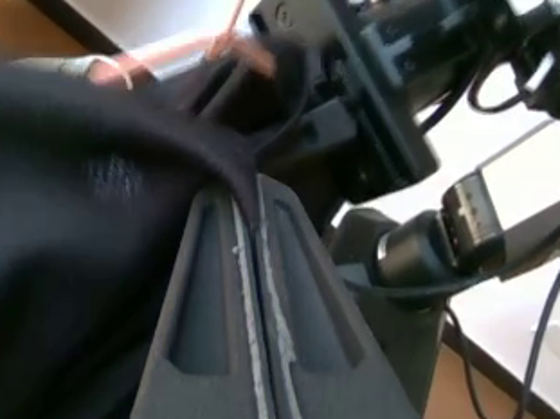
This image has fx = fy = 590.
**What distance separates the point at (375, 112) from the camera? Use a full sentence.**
The estimated depth of the point at (375, 112) from the camera is 25.4 centimetres.

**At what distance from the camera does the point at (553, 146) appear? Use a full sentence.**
Judging by eye, the point at (553, 146) is 48.9 centimetres from the camera.

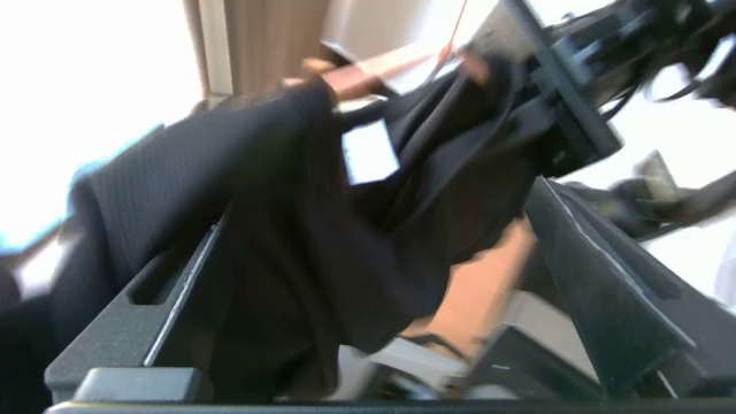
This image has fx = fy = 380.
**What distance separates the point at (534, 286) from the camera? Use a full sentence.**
The estimated depth of the point at (534, 286) from the camera is 47.1 centimetres.

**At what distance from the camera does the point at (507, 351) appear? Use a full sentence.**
Judging by eye, the point at (507, 351) is 45.0 centimetres from the camera.

